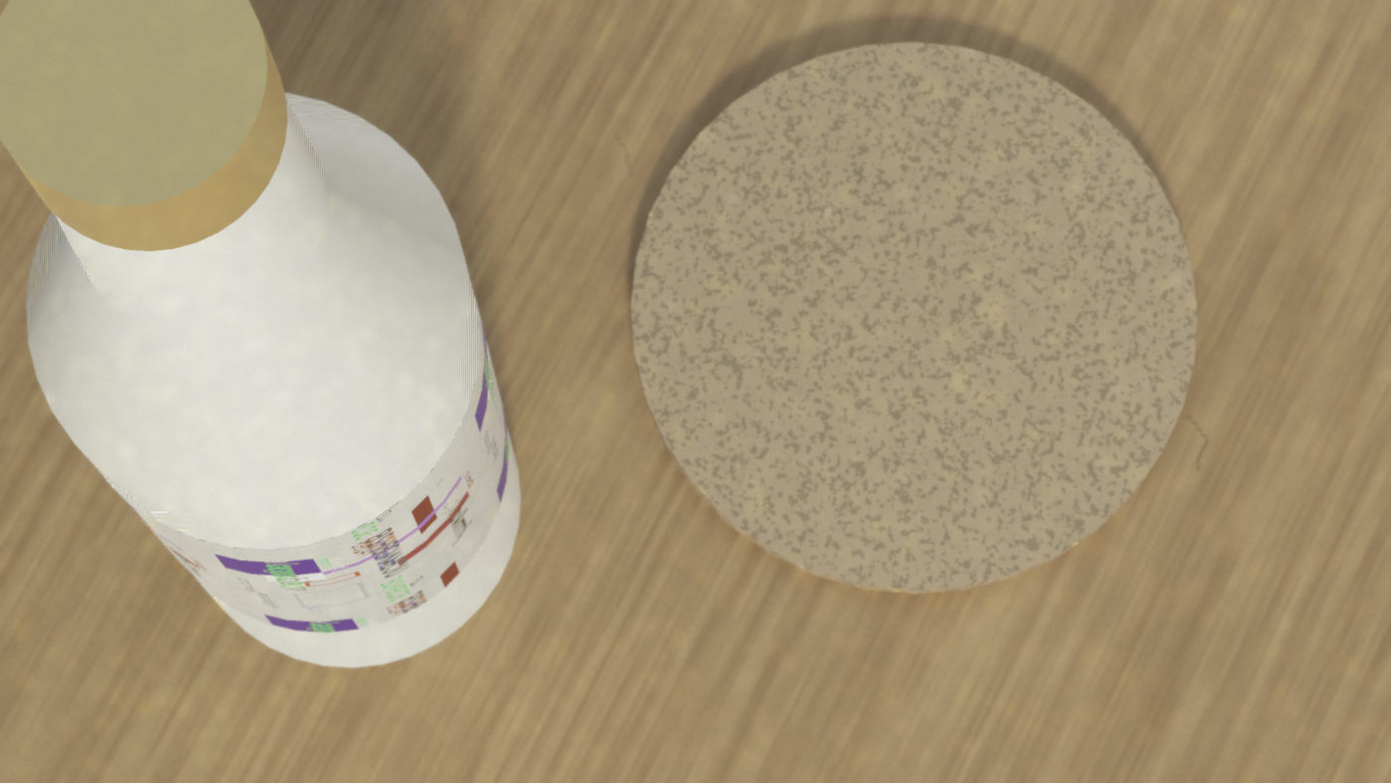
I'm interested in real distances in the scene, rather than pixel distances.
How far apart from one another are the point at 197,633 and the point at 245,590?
0.252 ft

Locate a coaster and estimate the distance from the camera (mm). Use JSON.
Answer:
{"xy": [913, 317], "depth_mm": 553}

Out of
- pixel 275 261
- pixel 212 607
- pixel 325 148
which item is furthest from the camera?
pixel 212 607

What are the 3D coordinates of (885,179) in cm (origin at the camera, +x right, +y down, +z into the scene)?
(3.5, -3.9, 55.9)

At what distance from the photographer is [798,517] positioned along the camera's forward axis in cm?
54.4

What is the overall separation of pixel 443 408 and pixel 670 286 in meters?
0.14

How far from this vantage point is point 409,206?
1.319 feet

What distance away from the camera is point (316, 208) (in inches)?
14.36

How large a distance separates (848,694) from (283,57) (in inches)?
6.21

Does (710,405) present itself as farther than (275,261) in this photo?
Yes

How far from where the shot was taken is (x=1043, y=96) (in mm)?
562

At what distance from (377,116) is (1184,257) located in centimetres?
15.1

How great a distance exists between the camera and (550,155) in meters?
0.56

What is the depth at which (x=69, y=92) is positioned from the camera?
0.32 m

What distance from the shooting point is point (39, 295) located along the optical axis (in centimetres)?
40.3

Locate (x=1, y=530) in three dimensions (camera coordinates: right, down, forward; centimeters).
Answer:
(-12.4, 2.5, 54.7)

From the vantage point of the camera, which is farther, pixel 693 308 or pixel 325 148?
pixel 693 308

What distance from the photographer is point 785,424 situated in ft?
1.80
